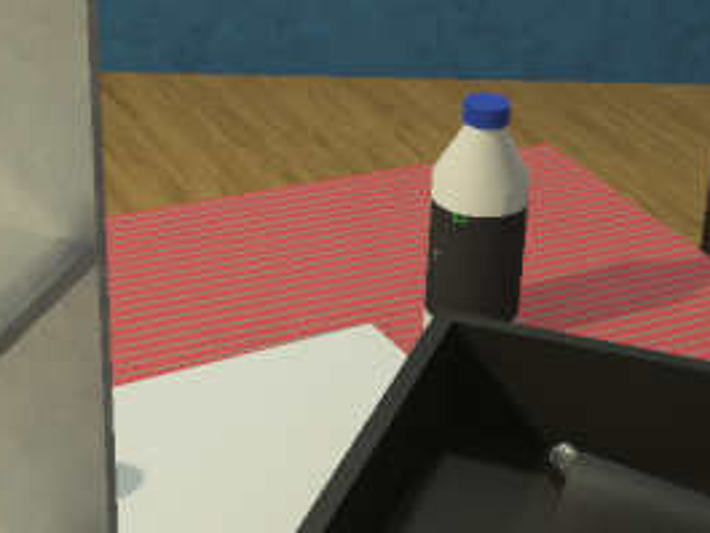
Query: How far away from the viewer does the bottle at column 478, row 218 sit? Roughly is fine.
Result: 1.07 m.
Query: Please tell me the depth of the spot at pixel column 14, row 330 as seen from the camera. Roughly is fine.
Result: 0.52 m.
Query: Length of the straight line joining the bottle at column 478, row 218 and the spot at pixel column 411, row 312? Roughly is fine.
Result: 0.11 m.
